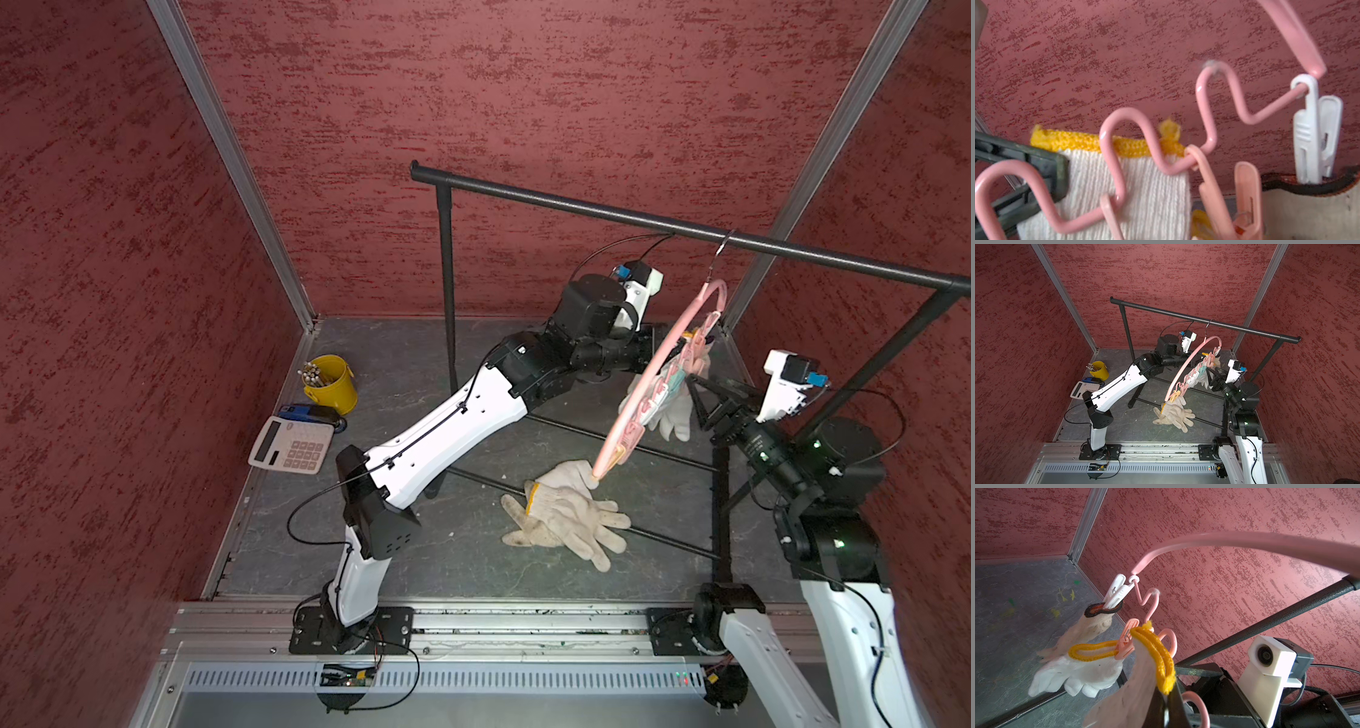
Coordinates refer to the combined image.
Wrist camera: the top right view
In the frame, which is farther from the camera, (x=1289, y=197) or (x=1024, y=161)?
(x=1289, y=197)

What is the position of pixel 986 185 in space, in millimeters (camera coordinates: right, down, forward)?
(-63, 21, 93)

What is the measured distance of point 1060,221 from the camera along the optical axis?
10.2 cm

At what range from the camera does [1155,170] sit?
0.350 feet

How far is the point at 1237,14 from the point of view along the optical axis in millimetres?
529

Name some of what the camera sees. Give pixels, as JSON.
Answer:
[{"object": "white peg", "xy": [1313, 131]}]

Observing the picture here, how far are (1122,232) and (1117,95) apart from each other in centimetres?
58.9

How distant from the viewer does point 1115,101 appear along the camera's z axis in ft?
2.24

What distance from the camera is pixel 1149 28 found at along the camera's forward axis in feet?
1.90

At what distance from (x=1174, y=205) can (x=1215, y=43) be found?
49.2 cm

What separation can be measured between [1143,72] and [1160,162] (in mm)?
537

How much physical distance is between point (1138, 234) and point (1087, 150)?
0.119 feet

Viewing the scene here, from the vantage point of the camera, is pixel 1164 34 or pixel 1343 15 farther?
pixel 1164 34

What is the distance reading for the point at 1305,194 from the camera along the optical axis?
20.6 centimetres

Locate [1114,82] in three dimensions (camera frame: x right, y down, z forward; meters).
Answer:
(-0.124, -0.078, 0.659)

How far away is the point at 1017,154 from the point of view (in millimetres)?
109

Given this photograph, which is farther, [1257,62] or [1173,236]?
[1257,62]

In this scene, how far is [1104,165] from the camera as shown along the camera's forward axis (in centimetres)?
10.9
